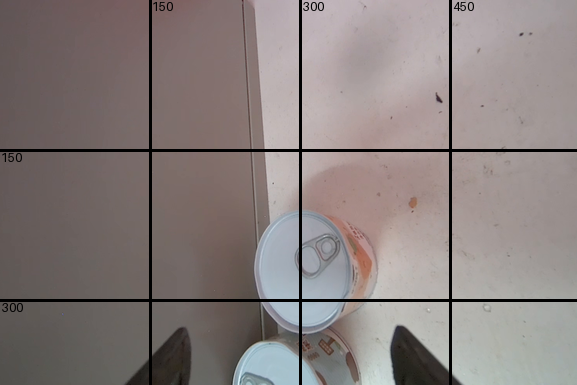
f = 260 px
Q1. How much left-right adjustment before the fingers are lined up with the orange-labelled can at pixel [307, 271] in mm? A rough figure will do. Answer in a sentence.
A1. Seen from the wrist camera, the orange-labelled can at pixel [307, 271] is offset from the fingertips by 16 mm to the right.

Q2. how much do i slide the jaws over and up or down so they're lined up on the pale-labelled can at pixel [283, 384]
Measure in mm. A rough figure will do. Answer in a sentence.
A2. In the wrist camera view, aligning the jaws with the pale-labelled can at pixel [283, 384] takes a move of 0 mm to the left and 95 mm down.

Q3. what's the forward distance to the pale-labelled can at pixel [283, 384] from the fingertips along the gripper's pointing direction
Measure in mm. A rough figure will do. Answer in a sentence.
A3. The axial distance from the jaws to the pale-labelled can at pixel [283, 384] is 38 mm.

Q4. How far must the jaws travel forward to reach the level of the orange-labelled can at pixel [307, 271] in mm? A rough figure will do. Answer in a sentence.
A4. To be level with the orange-labelled can at pixel [307, 271], the gripper must still advance 72 mm.

